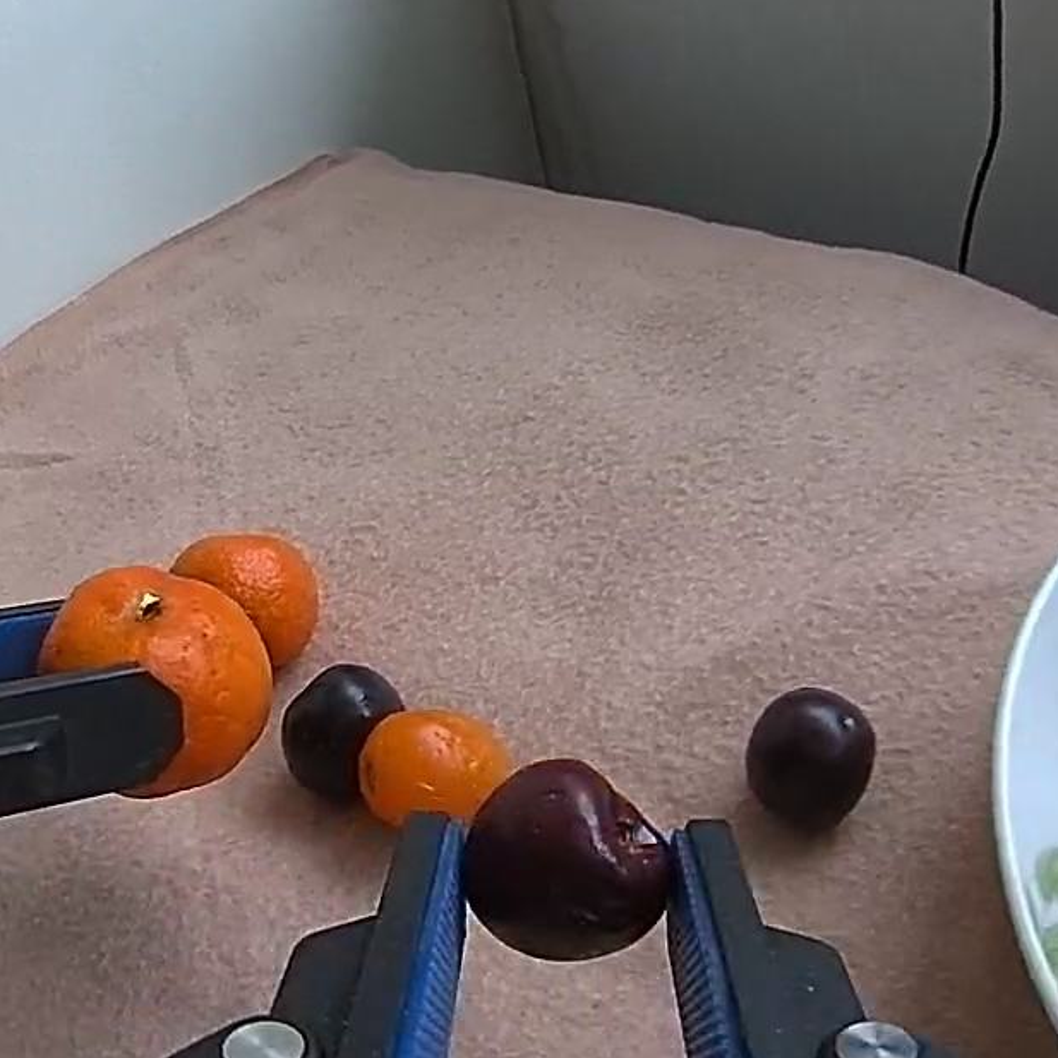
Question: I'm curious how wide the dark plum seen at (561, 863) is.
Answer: 0.9 inches

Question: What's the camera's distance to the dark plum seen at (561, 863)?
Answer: 4.4 inches

